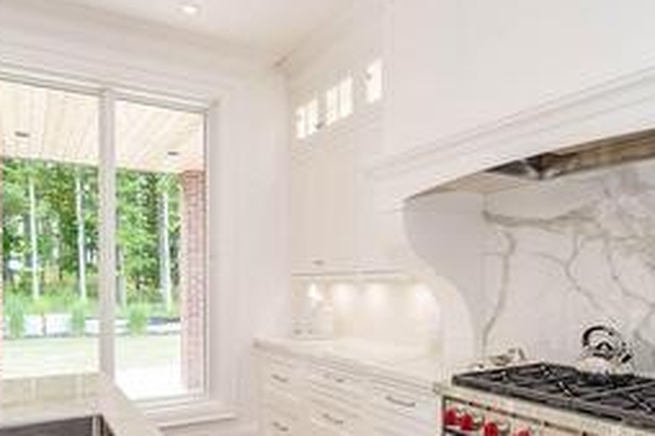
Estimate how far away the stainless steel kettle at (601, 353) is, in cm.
205.5
